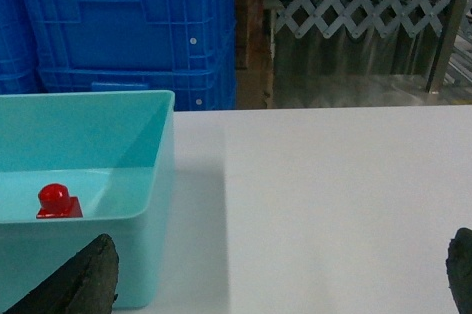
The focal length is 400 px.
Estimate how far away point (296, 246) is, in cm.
39.4
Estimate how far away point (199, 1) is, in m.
0.615
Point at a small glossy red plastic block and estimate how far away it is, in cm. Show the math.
Pixel: (58, 204)
Opposite edges: (40, 201), (78, 200)
Size in pixels = sqrt((78 - 40)**2 + (201 - 200)**2) = 38 px
Actual size ~ 3.4 cm
Depth = focal length * actual size / size in pixels = 400 * 3.4 / 38 = 35.8 cm
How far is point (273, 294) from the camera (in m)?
0.344
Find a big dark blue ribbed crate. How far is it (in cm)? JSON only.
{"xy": [164, 18], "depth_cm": 63.1}
